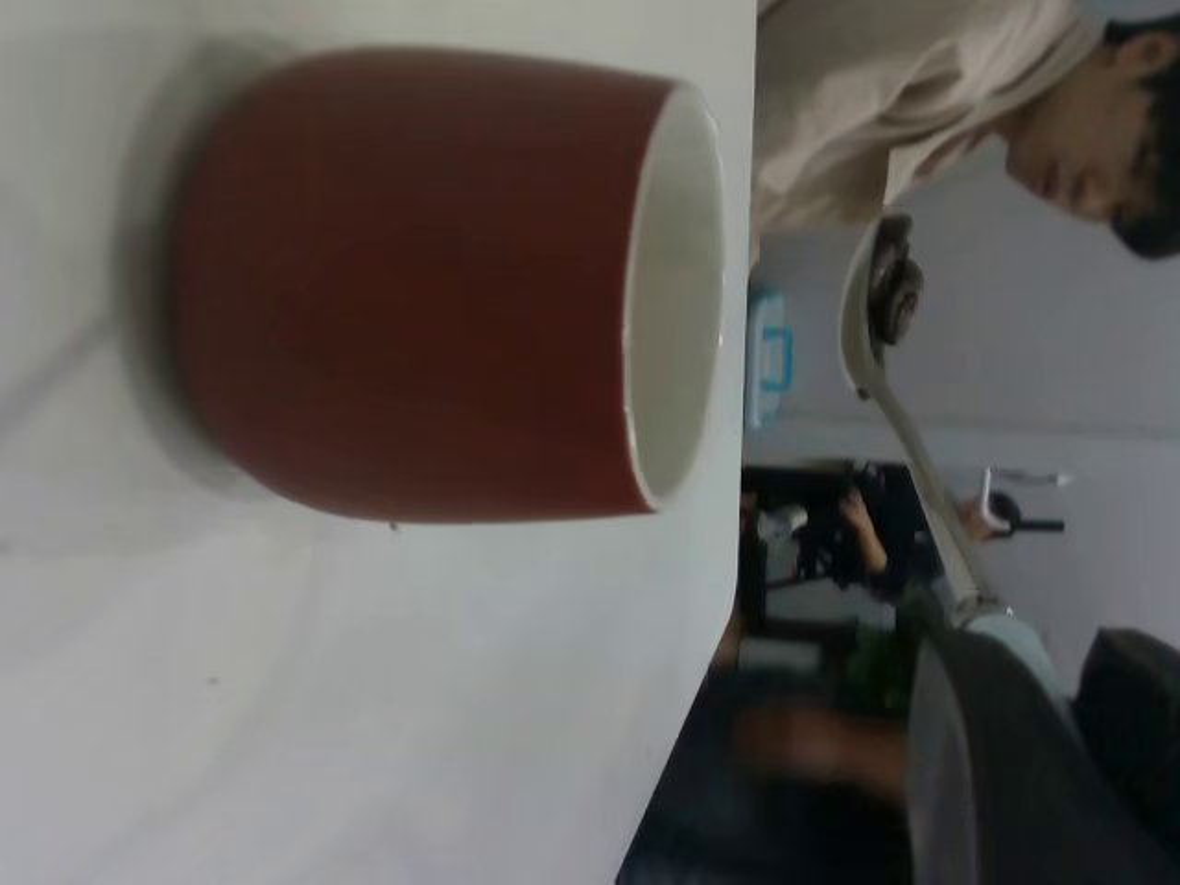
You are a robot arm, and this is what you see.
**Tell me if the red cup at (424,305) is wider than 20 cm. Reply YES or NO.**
NO

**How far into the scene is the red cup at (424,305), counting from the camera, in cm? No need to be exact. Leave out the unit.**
18

